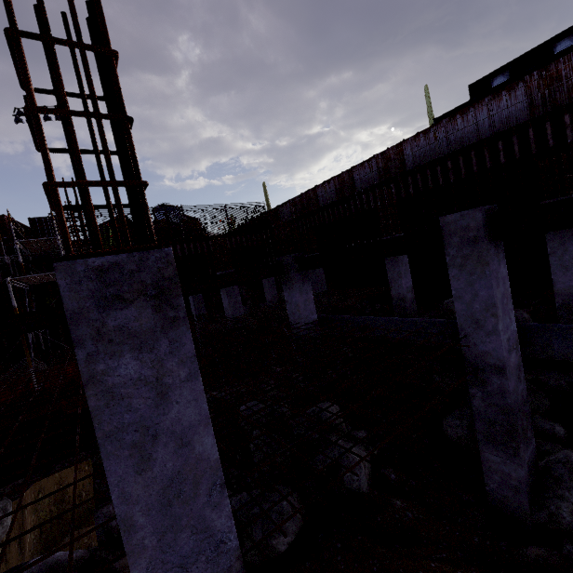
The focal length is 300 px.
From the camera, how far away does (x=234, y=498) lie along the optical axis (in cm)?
566

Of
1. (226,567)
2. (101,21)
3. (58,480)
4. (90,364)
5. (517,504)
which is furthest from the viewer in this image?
(58,480)

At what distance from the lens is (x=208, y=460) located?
1.95 meters

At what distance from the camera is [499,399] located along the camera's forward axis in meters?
4.67

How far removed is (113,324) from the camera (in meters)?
1.69

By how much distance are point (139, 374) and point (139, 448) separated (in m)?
0.42

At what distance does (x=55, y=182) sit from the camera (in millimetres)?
1599

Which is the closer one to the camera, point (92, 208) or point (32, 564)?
point (92, 208)

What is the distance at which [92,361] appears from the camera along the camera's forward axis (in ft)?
5.33

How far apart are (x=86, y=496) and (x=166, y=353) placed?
6.71 meters

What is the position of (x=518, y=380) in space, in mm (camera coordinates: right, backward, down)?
(3669, -4720, 1494)

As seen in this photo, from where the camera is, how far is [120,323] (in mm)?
1706

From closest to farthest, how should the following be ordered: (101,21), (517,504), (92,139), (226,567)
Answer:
(101,21) → (226,567) → (92,139) → (517,504)

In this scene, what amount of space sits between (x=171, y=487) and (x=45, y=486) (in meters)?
7.94

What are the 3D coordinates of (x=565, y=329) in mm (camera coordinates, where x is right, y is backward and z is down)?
(5180, -5533, 806)

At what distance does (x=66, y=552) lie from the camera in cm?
446

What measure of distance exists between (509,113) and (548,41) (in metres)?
6.34

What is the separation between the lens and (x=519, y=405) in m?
4.68

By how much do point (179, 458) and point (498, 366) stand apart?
4772mm

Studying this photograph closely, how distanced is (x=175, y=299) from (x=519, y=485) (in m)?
6.01

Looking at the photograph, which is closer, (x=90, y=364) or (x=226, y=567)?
(x=90, y=364)

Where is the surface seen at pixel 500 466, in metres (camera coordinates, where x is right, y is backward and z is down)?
(3.49, -4.88, 2.93)

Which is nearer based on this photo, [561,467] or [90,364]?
[90,364]
